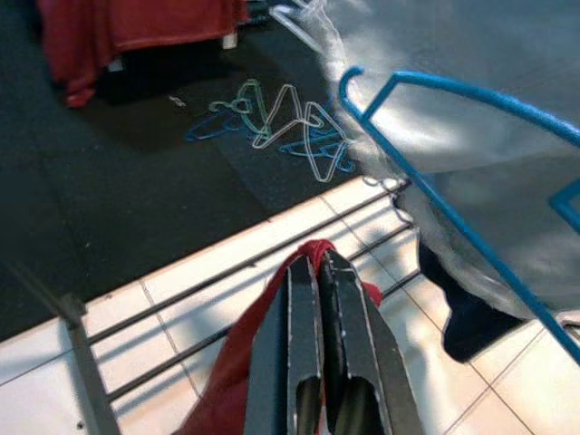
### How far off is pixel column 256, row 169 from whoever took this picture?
approximately 114.5 centimeters

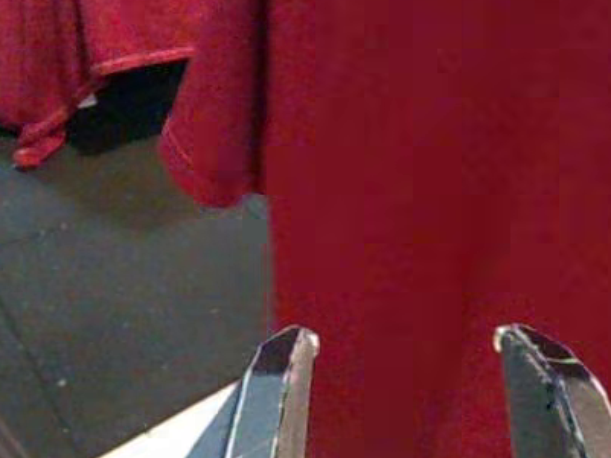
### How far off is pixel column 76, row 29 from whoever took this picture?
approximately 118.9 centimeters

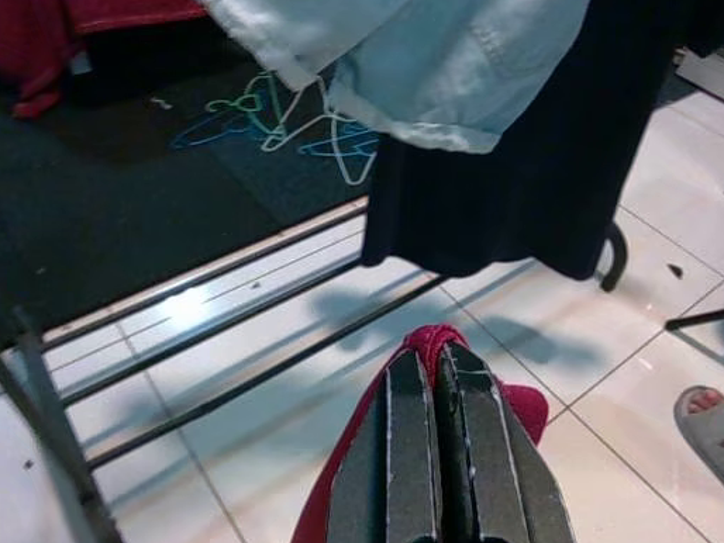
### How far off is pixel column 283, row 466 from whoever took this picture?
approximately 87.5 centimeters

